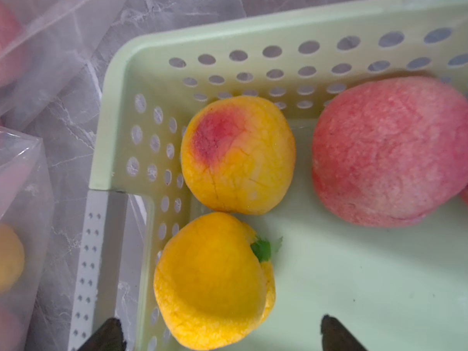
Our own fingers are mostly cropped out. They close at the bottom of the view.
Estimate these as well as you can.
> How should I move — left/right, up/down — so the gripper aims at the green basket located at (300, 18) in m?
right: 0.029 m, up: 0.096 m
> Estimate how much forward motion is left before the fingertips come level with the green basket located at (300, 18). Answer in m.
0.051 m
> lateral delta fingertips to the yellow peach located at (213, 283)
Answer in m.
left: 0.004 m
> Would the hand remain short of the yellow peach located at (213, 283) following a 0.052 m forward move along its axis? Answer yes or no.
no
